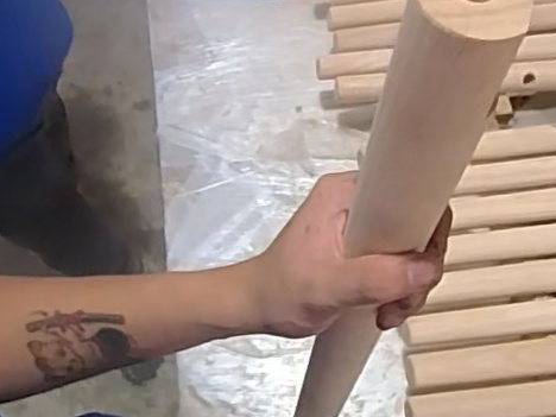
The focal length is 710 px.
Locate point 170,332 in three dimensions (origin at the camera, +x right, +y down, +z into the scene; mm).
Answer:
(-64, 74, 423)

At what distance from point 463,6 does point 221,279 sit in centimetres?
23.4

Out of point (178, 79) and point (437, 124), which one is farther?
point (178, 79)

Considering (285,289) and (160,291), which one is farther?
(160,291)

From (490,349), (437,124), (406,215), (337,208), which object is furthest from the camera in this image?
(490,349)

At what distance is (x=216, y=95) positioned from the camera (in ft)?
3.213

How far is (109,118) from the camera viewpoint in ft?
6.179

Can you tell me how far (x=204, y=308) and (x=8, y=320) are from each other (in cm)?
13.1

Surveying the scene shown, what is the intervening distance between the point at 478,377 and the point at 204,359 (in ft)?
0.987

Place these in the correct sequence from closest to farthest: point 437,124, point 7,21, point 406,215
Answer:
point 437,124
point 406,215
point 7,21

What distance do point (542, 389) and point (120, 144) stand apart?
139.6cm

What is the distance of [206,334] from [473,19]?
262mm

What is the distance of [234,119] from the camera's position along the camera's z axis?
0.958 m

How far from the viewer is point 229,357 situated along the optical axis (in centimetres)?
81.2

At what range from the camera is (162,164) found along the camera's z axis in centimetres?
94.2

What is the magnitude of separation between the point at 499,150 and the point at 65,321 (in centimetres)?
56.7

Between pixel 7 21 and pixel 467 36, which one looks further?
pixel 7 21

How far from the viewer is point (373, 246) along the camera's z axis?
0.324 meters

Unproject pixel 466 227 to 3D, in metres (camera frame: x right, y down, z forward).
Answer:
(0.208, 0.021, 0.789)

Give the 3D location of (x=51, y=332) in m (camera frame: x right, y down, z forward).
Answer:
(-0.140, 0.076, 0.437)

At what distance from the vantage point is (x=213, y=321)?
0.406m

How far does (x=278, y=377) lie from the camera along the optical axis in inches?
31.50

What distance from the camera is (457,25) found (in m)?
0.218
